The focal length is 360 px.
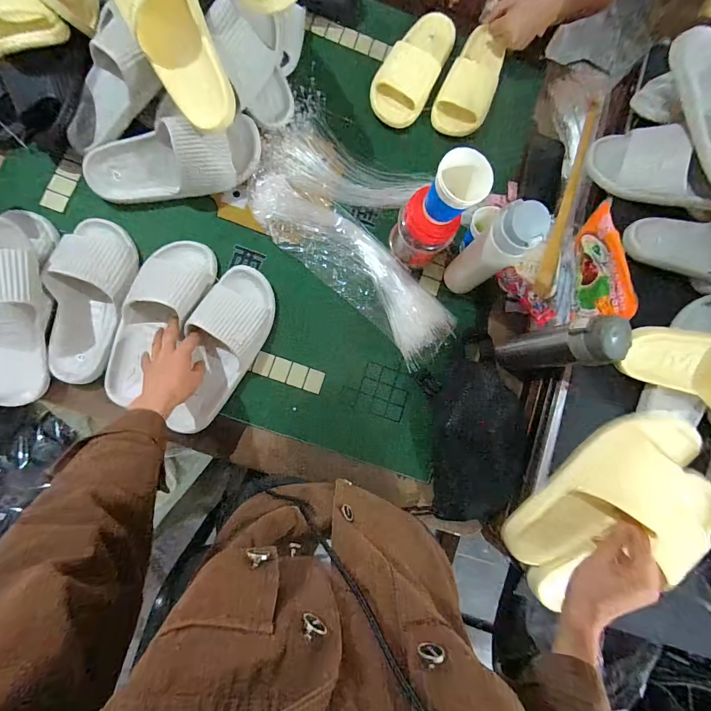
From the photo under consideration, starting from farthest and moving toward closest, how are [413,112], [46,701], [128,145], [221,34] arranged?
[413,112], [128,145], [221,34], [46,701]

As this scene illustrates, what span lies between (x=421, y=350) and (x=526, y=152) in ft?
1.55

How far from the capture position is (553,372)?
2.016 feet

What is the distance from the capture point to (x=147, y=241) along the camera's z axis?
656 mm

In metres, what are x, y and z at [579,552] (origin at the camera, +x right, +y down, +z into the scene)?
(0.279, 0.248, 0.455)

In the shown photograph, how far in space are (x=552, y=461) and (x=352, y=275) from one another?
452mm

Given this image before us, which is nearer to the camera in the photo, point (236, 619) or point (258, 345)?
point (236, 619)

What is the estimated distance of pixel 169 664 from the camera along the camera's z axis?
169 millimetres

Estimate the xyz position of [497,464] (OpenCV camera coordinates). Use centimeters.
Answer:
(24.0, 18.7, 61.7)

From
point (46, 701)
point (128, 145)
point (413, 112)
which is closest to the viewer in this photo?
point (46, 701)

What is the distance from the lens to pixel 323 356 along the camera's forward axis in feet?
2.13

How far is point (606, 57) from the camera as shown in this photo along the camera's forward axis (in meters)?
1.82

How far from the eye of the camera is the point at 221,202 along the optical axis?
0.66 metres

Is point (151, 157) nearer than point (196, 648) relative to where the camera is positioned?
No

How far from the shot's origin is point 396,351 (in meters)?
0.66

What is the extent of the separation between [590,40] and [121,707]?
2.55 metres

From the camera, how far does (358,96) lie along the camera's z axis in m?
0.72

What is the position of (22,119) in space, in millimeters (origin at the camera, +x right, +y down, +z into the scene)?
(-566, -400, 604)

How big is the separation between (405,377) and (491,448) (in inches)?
7.40

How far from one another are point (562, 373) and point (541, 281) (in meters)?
0.17

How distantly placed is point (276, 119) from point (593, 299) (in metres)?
0.63

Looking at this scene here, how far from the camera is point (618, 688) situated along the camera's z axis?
2.504ft

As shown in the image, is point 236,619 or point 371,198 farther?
point 371,198
